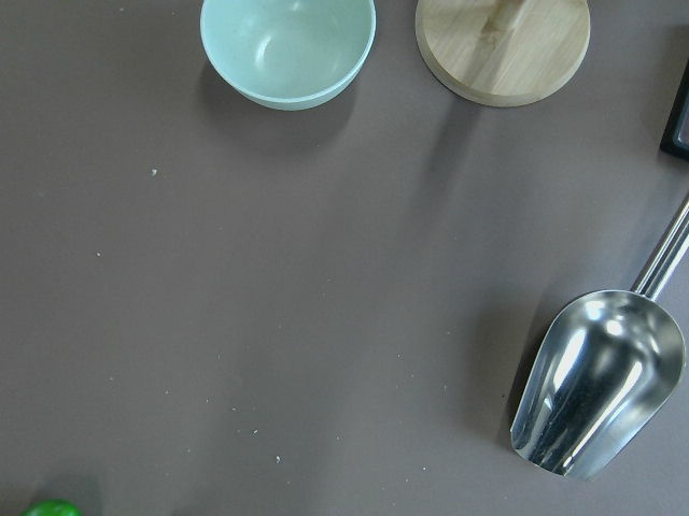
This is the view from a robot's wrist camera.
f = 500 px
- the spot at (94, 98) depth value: 43.5 cm.
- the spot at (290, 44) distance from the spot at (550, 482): 41.4 cm.
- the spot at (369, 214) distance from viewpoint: 41.6 cm.
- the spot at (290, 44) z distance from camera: 42.9 cm.
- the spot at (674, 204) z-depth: 41.3 cm.
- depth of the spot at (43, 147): 42.8 cm.
